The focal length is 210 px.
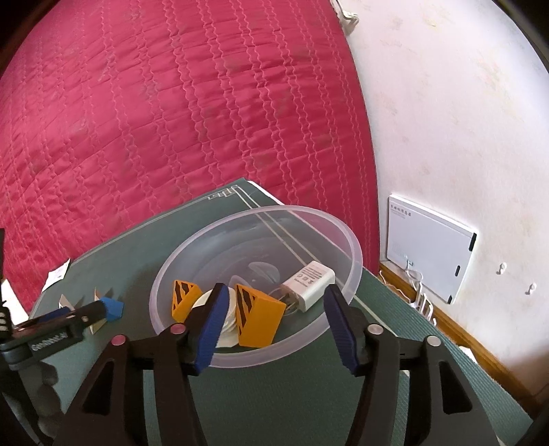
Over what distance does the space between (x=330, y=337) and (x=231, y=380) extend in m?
0.09

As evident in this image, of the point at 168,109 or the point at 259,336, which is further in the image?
the point at 168,109

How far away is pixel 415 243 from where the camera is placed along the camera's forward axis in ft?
2.30

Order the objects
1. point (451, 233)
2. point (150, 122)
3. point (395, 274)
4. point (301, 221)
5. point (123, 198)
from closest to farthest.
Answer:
point (301, 221), point (150, 122), point (123, 198), point (451, 233), point (395, 274)

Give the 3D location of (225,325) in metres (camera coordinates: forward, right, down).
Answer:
(0.153, -0.039, 0.073)

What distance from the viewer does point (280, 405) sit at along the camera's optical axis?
114 mm

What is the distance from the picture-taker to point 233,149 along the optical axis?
1.801 feet

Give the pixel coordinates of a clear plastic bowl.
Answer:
(308,219)

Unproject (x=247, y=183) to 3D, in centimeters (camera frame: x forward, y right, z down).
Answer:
(55.2, -7.4, -13.2)

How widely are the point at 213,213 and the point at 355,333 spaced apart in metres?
0.41

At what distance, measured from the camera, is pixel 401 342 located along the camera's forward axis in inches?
2.62

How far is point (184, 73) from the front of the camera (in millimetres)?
411

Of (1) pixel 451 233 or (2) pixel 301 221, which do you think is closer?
(2) pixel 301 221

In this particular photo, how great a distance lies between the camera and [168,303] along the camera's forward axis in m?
0.20

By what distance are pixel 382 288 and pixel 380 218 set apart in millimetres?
786

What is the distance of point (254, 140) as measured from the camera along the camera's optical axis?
0.56m

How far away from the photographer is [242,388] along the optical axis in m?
0.13

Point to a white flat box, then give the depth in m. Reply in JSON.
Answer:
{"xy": [428, 247], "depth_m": 0.639}

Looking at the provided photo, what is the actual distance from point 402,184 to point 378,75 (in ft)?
1.35

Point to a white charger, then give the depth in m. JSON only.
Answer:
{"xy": [308, 281], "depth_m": 0.182}
